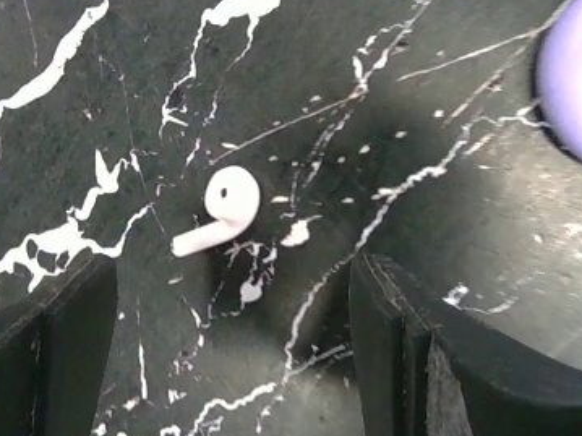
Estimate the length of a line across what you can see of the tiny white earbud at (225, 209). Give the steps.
Real size: about 2.8 cm
Edge pixels: (200, 250), (249, 171)
Size in pixels = sqrt((249 - 200)^2 + (250 - 171)^2) = 93 px
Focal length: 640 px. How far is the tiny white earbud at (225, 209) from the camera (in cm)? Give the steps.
Distance = focal length * real size / size in pixels = 640 * 2.8 / 93 = 19.3 cm
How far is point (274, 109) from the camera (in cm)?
18.2
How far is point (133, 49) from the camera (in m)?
0.191
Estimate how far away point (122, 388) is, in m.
0.201
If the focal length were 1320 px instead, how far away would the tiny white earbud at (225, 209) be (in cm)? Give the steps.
Distance = focal length * real size / size in pixels = 1320 * 2.8 / 93 = 39.7 cm
